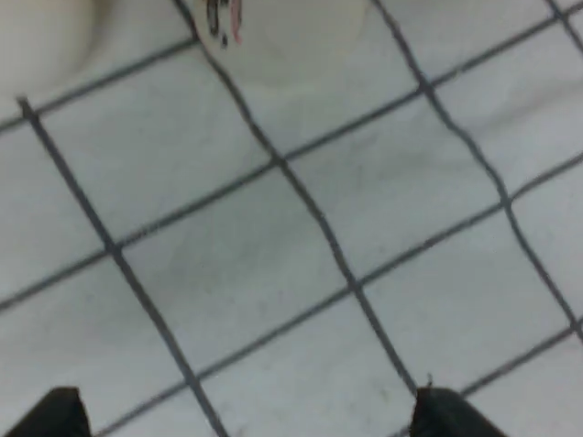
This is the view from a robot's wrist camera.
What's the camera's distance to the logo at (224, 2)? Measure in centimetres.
about 18.3 cm
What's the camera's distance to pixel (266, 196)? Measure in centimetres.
about 20.8 cm
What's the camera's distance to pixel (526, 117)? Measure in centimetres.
about 23.2 cm
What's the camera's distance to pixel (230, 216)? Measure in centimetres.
about 20.4 cm
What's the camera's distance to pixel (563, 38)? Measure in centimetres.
about 24.3 cm
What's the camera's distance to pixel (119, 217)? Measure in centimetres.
about 19.7 cm
